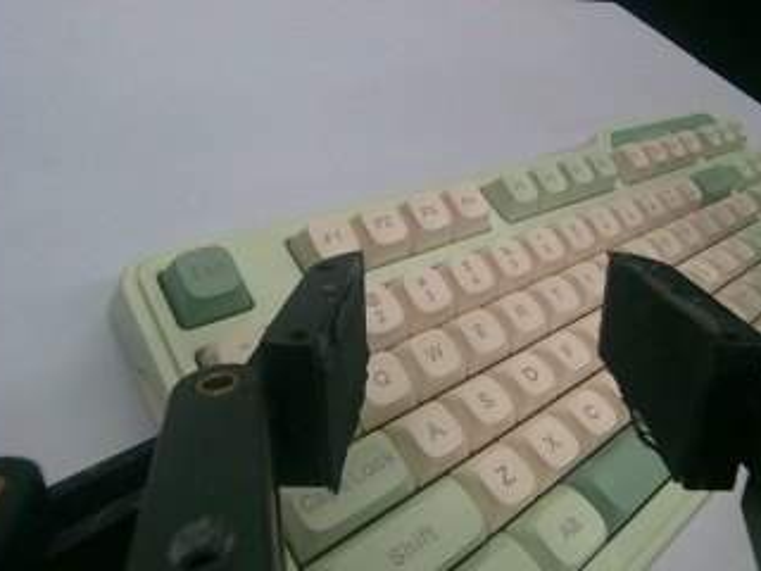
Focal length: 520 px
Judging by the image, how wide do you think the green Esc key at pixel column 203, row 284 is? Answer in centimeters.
1.9 centimeters
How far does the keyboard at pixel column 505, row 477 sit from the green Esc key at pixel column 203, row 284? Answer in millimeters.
92 millimeters
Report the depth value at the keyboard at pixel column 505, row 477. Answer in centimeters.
13.1 centimeters
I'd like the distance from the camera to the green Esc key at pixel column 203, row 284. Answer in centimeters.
13.3 centimeters
